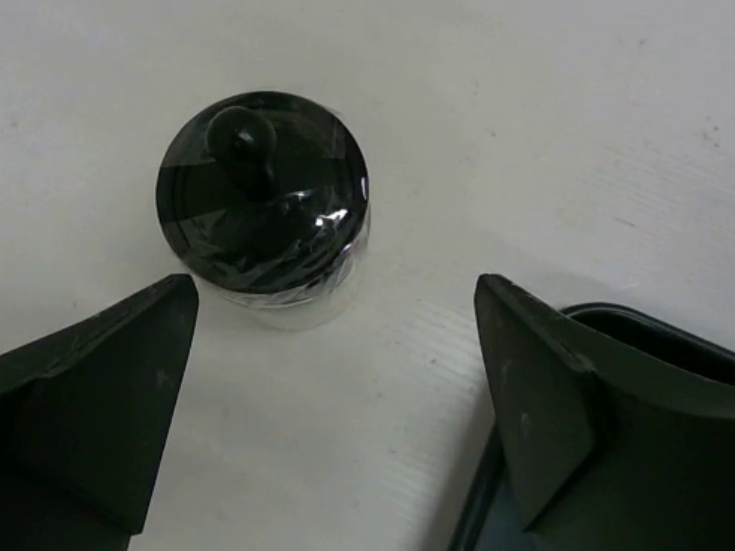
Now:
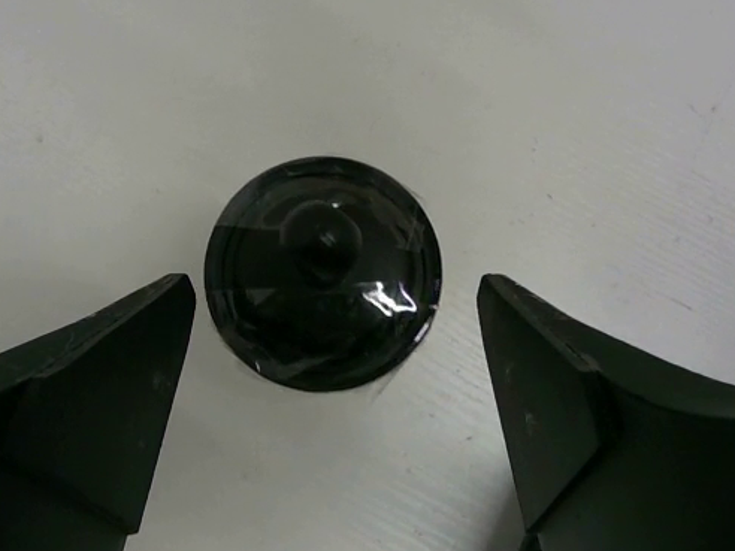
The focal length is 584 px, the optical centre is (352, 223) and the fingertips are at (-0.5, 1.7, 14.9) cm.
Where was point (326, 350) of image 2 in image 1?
[276, 255]
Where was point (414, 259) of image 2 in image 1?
[341, 165]
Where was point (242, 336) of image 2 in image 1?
[201, 258]
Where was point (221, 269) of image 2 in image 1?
[172, 203]
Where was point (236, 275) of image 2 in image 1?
[186, 206]
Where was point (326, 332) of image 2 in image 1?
[272, 239]
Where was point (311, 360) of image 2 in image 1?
[264, 265]
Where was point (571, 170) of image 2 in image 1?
[512, 108]
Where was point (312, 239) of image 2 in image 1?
[232, 138]
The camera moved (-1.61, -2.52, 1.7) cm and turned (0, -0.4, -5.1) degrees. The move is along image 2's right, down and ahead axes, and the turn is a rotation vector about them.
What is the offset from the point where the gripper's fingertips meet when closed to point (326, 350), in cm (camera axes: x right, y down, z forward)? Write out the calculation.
Match in image 1: (276, 255)
Lens distortion: small
With the camera's turn undone = (276, 255) rotated by (0, 0.4, 5.1) degrees = (278, 248)
Disparity in y = 248 - 350 = -102 px
Pixels from centre = 248 - 223 = 25 px
Depth = (focal length × move down - pixels from centre × move ahead) / disparity = (584 × (-2.52) - 25 × 1.7) / (-102) = (-1471.68 - 42.5) / (-102) = -1514.18 / (-102) = 14.8 cm
Right of the camera = (x - centre x) × depth / focal length = (326 - 352) × 14.8 / 584 = -0.7 cm
Down from the camera = (y - centre y) × depth / focal length = (350 - 223) × 14.8 / 584 = 3.2 cm
From the fingertips = (right, down, depth) - fingertips = (-0.7, 3.2, 14.8) - (-0.5, 1.7, 14.9) = (-0.2, 1.5, -0.1) cm
Would closing now pinch that exact spot? yes
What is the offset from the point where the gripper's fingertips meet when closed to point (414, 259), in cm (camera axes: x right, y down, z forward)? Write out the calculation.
Match in image 1: (341, 165)
Lens distortion: small
With the camera's turn undone = (341, 165) rotated by (0, 0.4, 5.1) degrees = (350, 164)
Disparity in y = 164 - 259 = -95 px
Pixels from centre = 164 - 223 = -59 px
Depth = (focal length × move down - pixels from centre × move ahead) / disparity = (584 × (-2.52) - (-59) × 1.7) / (-95) = (-1471.68 - (-100.3)) / (-95) = -1371.38 / (-95) = 14.4 cm
Right of the camera = (x - centre x) × depth / focal length = (414 - 352) × 14.4 / 584 = 1.5 cm
Down from the camera = (y - centre y) × depth / focal length = (259 - 223) × 14.4 / 584 = 0.9 cm
From the fingertips = (right, down, depth) - fingertips = (1.5, 0.9, 14.4) - (-0.5, 1.7, 14.9) = (2.0, -0.8, -0.5) cm
Would closing now pinch that exact spot? maybe
